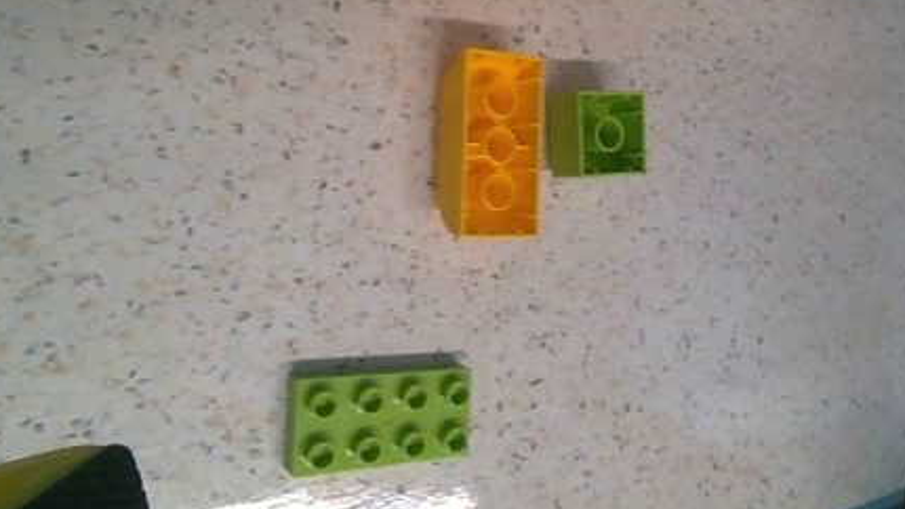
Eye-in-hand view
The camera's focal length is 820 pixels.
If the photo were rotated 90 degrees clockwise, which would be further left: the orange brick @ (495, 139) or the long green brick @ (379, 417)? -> the long green brick
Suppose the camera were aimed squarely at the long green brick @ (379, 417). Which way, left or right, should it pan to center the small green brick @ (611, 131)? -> right
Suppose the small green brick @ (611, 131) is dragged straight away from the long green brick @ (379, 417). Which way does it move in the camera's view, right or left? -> right
